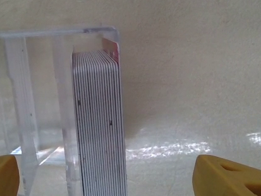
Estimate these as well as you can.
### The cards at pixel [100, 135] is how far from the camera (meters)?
approximately 0.10 m

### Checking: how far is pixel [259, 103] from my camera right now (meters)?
approximately 0.17 m

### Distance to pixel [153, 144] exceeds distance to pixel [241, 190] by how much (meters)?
approximately 0.12 m

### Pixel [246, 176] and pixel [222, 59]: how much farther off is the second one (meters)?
approximately 0.08 m

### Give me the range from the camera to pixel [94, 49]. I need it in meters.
approximately 0.17 m

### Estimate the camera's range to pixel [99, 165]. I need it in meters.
approximately 0.10 m

